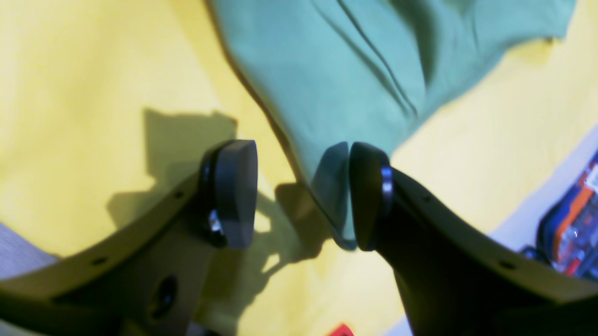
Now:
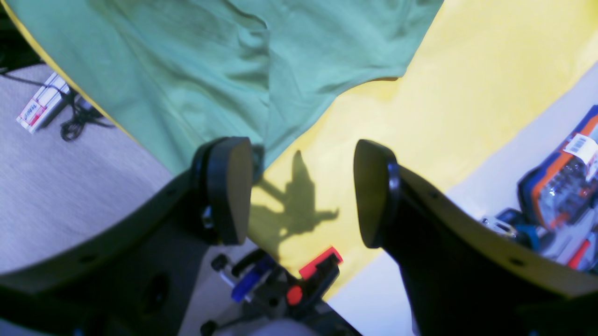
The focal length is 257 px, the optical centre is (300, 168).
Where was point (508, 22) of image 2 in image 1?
[568, 41]
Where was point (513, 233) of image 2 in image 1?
hidden
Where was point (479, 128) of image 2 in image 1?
[518, 166]
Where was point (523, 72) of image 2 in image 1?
[568, 100]
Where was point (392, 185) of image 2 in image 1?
on the gripper
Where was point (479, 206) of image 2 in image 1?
hidden
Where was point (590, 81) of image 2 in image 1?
out of view
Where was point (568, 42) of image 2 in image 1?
out of view
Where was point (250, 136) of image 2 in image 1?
hidden
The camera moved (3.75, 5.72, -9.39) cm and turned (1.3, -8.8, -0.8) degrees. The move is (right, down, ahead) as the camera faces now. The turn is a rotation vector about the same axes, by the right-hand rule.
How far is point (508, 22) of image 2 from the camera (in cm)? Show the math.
In image 1: (568, 41)
Lens distortion: too large to triangulate
Depth ≈ 27.3 cm
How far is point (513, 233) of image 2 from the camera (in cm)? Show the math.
In image 1: hidden, so can't triangulate
Depth ≈ 35.0 cm
